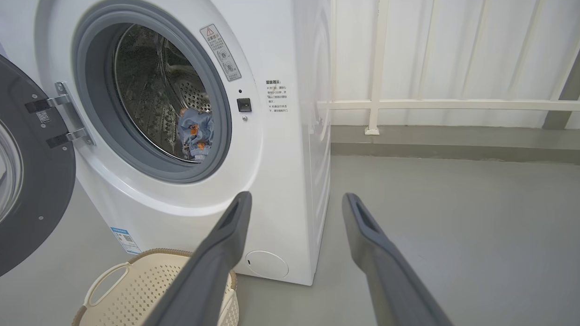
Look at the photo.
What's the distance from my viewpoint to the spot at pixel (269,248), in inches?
I'd estimate 19.5 inches.
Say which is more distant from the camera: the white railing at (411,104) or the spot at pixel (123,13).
Looks like the white railing at (411,104).
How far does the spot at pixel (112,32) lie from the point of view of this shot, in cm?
I'd estimate 38.9 centimeters.
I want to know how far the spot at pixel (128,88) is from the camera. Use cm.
53.6 centimeters.
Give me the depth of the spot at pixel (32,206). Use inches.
It's 16.1 inches away.
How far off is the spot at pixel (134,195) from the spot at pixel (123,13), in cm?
37.8 centimeters or so.
